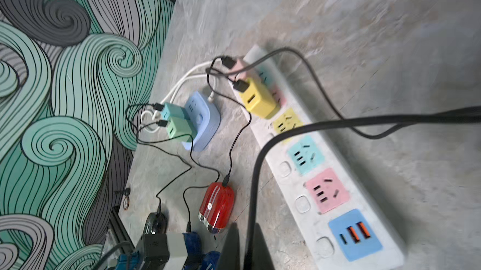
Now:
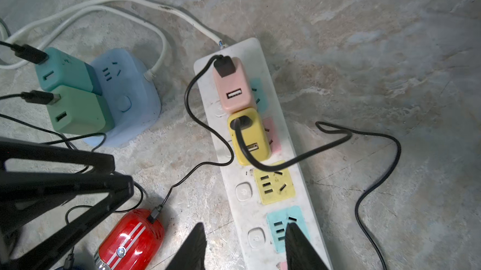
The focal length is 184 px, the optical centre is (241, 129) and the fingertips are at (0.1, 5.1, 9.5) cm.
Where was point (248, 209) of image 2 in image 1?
[274, 151]
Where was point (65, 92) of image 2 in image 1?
[171, 118]
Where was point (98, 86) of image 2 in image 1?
[187, 115]
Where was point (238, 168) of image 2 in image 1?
[262, 127]
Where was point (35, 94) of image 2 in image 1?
[160, 121]
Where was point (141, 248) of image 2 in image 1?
[221, 203]
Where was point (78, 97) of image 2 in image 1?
[177, 120]
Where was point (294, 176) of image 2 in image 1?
[300, 114]
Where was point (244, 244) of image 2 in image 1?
[277, 176]
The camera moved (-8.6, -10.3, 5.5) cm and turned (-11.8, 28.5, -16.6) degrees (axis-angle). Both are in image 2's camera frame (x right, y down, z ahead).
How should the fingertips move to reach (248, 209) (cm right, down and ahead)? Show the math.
In image 1: (274, 151)
Lens distortion: small
Without the rotation = (274, 151) rotated by (11.8, -28.5, 16.6) degrees = (179, 108)
Shift in y = 108 - 209 = -101 px
Pixels from centre = 108 - 129 = -21 px
Depth = (focal length * move down - pixels from centre * move ahead) / shift = (184 * (-10.3) - (-21) * 5.5) / (-101) = (-1895.2 - (-115.5)) / (-101) = -1779.7 / (-101) = 17.6 cm
Right of the camera ~ 0.7 cm
Down from the camera ~ 7.1 cm
Offset = (right, down, depth) - fingertips = (0.7, 7.1, 17.6) - (0.1, 5.1, 9.5) = (0.6, 2.0, 8.1) cm
Between the fingers? no
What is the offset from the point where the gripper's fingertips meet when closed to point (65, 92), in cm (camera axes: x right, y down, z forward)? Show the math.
In image 1: (171, 118)
Lens distortion: small
Without the rotation = (171, 118) rotated by (11.8, -28.5, 16.6) degrees = (36, 17)
Shift in y = 17 - 92 = -75 px
Pixels from centre = 17 - 129 = -112 px
Depth = (focal length * move down - pixels from centre * move ahead) / shift = (184 * (-10.3) - (-112) * 5.5) / (-75) = (-1895.2 - (-616)) / (-75) = -1279.2 / (-75) = 17.1 cm
Right of the camera ~ -16.4 cm
Down from the camera ~ -3.2 cm
Offset = (right, down, depth) - fingertips = (-16.4, -3.2, 17.1) - (0.1, 5.1, 9.5) = (-16.5, -8.3, 7.6) cm
Between the fingers? no
